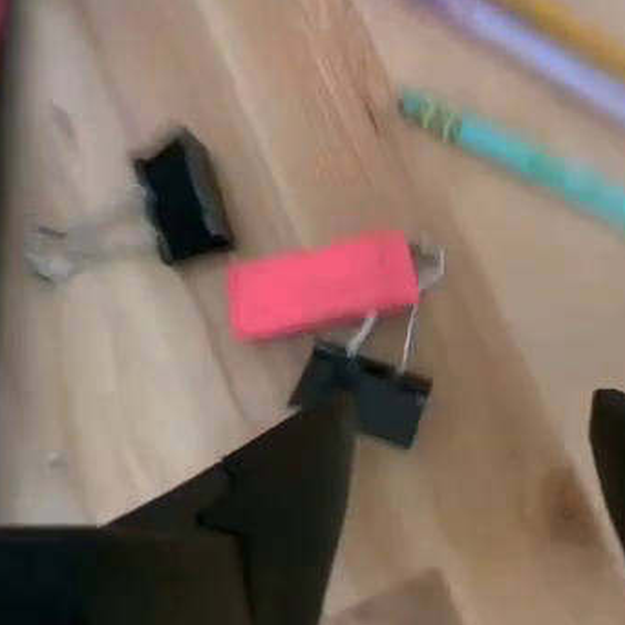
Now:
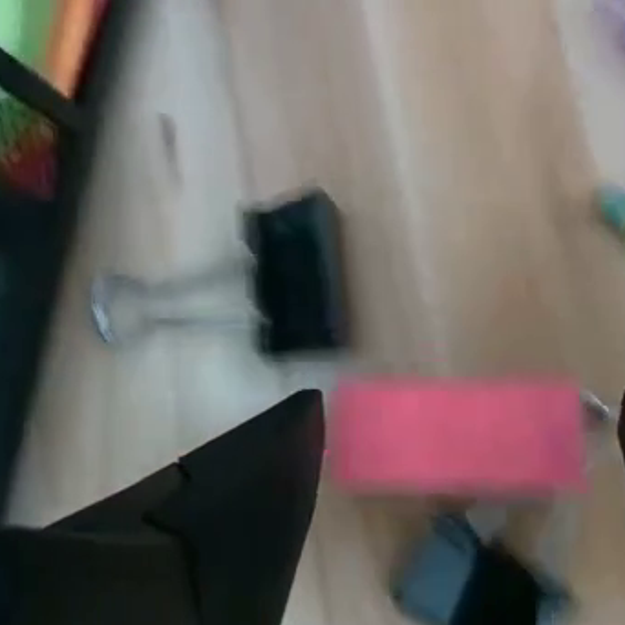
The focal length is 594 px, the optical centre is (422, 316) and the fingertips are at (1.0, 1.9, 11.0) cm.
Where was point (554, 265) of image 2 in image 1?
[377, 156]
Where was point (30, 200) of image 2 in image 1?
out of view
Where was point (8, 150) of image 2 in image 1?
out of view
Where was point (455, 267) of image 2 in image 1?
[301, 171]
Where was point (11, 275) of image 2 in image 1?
out of view
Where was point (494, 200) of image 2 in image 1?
[323, 118]
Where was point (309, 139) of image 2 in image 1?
[171, 97]
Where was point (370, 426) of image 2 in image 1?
[253, 290]
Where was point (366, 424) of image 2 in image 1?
[250, 290]
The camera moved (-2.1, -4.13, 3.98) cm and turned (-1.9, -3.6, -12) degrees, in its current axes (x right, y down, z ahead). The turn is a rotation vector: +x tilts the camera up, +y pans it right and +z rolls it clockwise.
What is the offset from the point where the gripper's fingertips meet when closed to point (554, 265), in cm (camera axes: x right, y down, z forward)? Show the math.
Match in image 1: (377, 156)
Lens distortion: small
With the camera's turn undone = (377, 156) rotated by (1.9, 3.6, 12) degrees = (450, 133)
Parallax in y = 133 − 265 = -132 px
Pixels from centre = 133 − 316 = -183 px
Depth = (focal length × move down − pixels from centre × move ahead) / parallax = (594 × (-4.13) − (-183) × 3.98) / (-132) = (-2453.22 − (-728.34)) / (-132) = -1724.88 / (-132) = 13.1 cm
Right of the camera = (x − centre x) × depth / focal length = (554 − 422) × 13.1 / 594 = 2.9 cm
Down from the camera = (y − centre y) × depth / focal length = (265 − 316) × 13.1 / 594 = -1.1 cm
From the fingertips = (right, down, depth) − fingertips = (2.9, -1.1, 13.1) − (1.0, 1.9, 11.0) = (1.9, -3.0, 2.1) cm
Would closing now pinch that exact spot? no
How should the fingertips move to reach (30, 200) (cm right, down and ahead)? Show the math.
Match in image 1: out of view, so can't triangulate
Depth by eye ≈ 11.8 cm
Right of the camera = (x − centre x) × depth / focal length = (30 − 422) × 11.8 / 594 = -7.8 cm
Down from the camera = (y − centre y) × depth / focal length = (200 − 316) × 11.8 / 594 = -2.3 cm
From the fingertips = (right, down, depth) − fingertips = (-7.8, -2.3, 11.8) − (1.0, 1.9, 11.0) = (-8.8, -4.2, 0.8) cm
Would closing now pinch that exact spot? no
